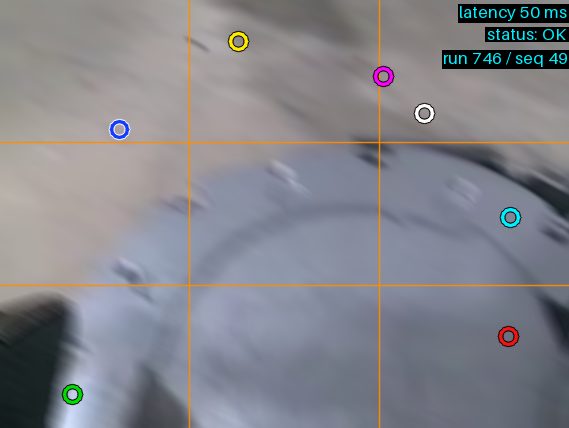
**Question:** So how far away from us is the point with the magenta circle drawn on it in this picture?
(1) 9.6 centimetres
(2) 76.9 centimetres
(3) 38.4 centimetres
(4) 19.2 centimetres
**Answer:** 4

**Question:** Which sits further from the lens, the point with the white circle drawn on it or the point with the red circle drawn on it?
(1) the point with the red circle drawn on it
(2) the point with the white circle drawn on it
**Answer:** 2

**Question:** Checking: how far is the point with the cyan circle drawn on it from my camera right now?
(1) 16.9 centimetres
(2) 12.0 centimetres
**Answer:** 2

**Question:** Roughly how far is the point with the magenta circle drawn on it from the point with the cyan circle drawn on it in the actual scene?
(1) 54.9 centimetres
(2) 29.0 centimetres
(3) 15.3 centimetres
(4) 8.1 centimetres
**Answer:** 4

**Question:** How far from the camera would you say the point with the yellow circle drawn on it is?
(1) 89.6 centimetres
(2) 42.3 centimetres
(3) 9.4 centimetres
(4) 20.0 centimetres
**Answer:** 4

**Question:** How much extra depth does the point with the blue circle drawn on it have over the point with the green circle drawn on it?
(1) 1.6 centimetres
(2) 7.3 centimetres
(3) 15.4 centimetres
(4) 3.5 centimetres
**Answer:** 2

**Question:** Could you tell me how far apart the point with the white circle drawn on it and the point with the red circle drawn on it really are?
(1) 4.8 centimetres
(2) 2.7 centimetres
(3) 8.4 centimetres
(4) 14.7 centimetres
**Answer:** 3

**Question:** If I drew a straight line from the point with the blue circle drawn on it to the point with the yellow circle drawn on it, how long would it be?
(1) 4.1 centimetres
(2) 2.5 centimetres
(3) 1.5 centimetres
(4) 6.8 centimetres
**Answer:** 1

